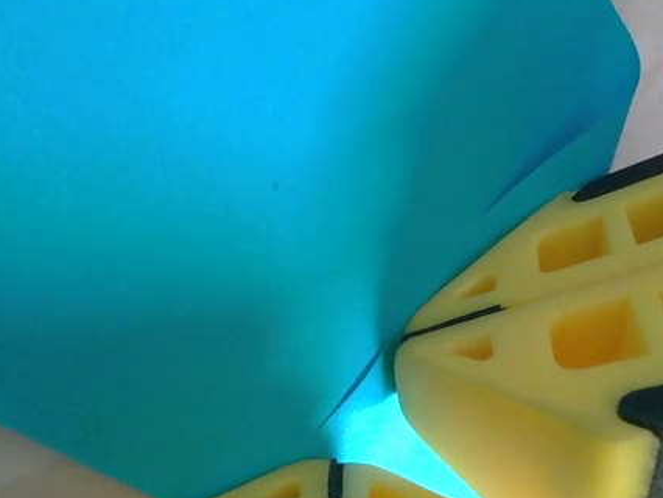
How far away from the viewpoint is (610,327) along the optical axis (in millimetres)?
74

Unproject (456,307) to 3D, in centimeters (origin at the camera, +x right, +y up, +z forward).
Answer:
(1.8, -0.9, 8.9)

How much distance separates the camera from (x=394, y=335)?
91 millimetres

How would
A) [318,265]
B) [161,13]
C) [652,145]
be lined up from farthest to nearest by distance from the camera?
[652,145]
[318,265]
[161,13]

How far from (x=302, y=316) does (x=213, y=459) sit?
0.072 ft

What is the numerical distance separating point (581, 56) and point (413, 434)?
0.066m

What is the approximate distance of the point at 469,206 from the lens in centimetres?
9.2

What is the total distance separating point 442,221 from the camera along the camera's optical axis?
0.294 ft

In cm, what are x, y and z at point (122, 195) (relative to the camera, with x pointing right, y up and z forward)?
(-2.1, 0.5, 6.1)

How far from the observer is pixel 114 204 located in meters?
0.060

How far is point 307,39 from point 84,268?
0.110ft

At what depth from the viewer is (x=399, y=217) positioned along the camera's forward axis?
0.276 feet

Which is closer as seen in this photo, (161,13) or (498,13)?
(161,13)

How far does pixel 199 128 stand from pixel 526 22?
5.0 cm

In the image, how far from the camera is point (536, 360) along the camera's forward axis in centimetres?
7.2

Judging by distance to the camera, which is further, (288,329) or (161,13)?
(288,329)

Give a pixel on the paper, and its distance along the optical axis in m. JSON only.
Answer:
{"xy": [187, 173], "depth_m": 0.064}

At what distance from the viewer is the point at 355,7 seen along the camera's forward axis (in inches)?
2.72
